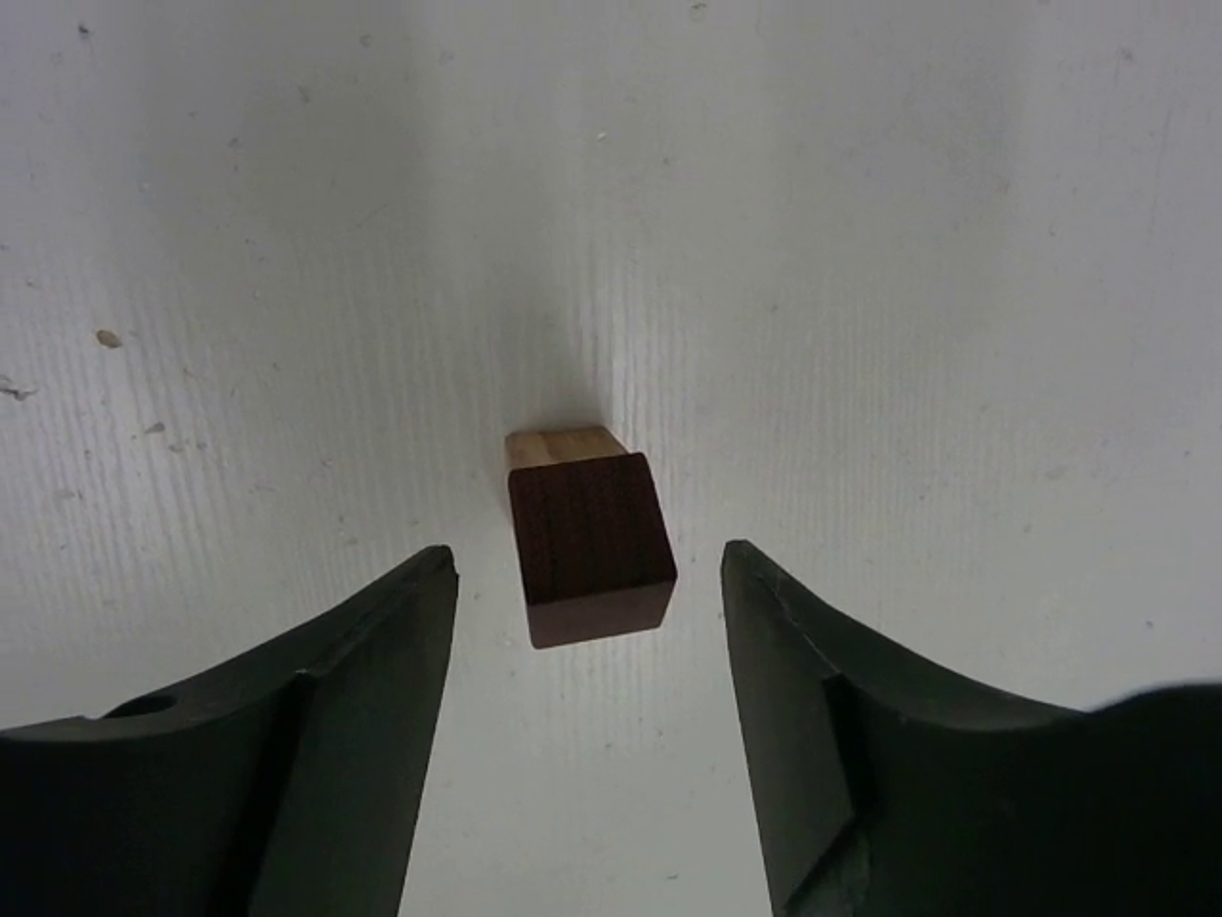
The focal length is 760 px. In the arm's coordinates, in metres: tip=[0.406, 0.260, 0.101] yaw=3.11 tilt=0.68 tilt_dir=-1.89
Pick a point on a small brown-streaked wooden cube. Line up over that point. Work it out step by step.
Small brown-streaked wooden cube: at (596, 558)
Where the gripper would land: (580, 547)
Gap right in the image ≈ 0.003 m
Gap up in the image ≈ -0.003 m
Image right, in the arm's axes = (cos(yaw), sin(yaw)) = (cos(3.11), sin(3.11)) = (-1.000, 0.032)
Image up, in the arm's axes = (-sin(yaw), cos(yaw)) = (-0.032, -1.000)
Move = gap right × image right + gap up × image up = 0.003 × (-1.000, 0.032) + (-0.003) × (-0.032, -1.000) = (-0.003, 0.003) m
Goal = tip + move = (0.406, 0.260) + (-0.003, 0.003) = (0.403, 0.263) m
Length of the move = √((-0.003)² + 0.003²) = 0.004 m
Lined up before moving (within 0.02 m)? 0.004 < 0.02, so yes
